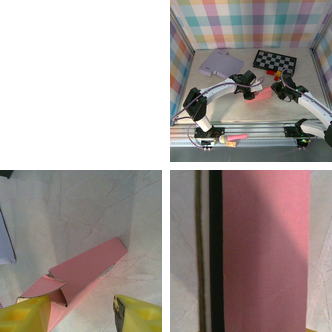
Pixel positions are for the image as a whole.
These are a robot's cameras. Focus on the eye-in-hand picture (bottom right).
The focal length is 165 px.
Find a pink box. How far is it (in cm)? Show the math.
Position in the image: (264, 270)
Opposite edges: (223, 270), (307, 270)
Apparent size = 307 - 223 = 84 px
Physical size ≈ 2.7 cm
Depth = focal length * physical size / apparent size = 165 * 2.7 / 84 = 5.3 cm
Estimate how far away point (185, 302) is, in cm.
18.2
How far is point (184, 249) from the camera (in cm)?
17.7
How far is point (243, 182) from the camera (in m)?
0.050
